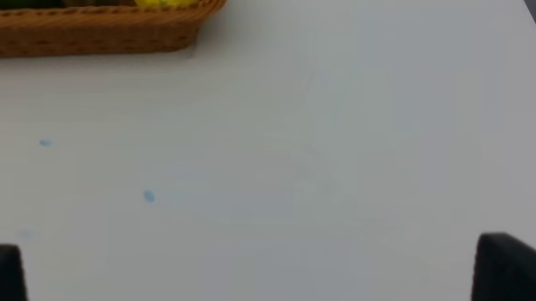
Projected onto the approach axis, the distance from the fingertips to the orange basket at (65, 29) comes to 33.8 cm.
Relative to the jaws, the side-to-side position of the orange basket at (65, 29) is 12.7 cm to the left.
